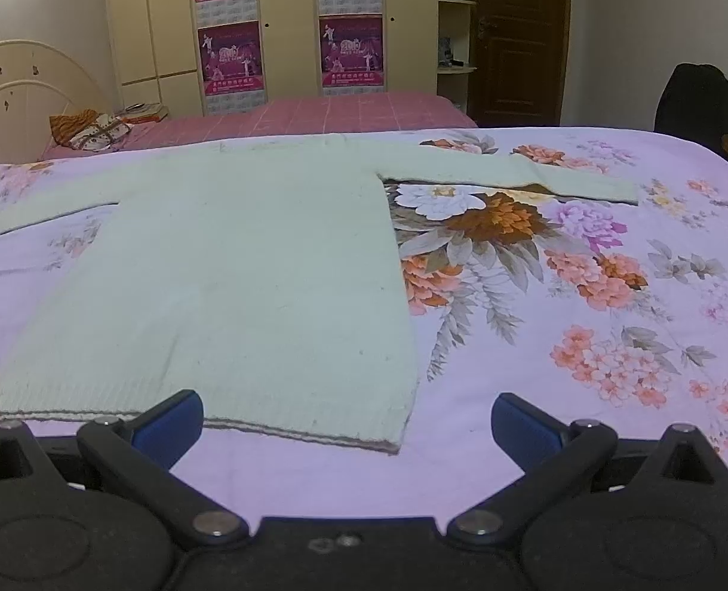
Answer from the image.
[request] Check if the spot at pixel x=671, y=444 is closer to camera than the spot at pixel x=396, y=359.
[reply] yes
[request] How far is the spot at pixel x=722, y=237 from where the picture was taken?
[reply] 42.6 cm
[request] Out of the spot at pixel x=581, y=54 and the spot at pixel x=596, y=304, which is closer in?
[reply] the spot at pixel x=596, y=304
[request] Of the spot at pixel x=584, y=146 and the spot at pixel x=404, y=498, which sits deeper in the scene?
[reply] the spot at pixel x=584, y=146
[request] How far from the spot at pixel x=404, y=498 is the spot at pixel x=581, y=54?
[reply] 370.3 cm
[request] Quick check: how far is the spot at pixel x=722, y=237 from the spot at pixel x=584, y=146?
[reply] 32.0 cm
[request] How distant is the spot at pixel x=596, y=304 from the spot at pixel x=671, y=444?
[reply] 30.7 cm
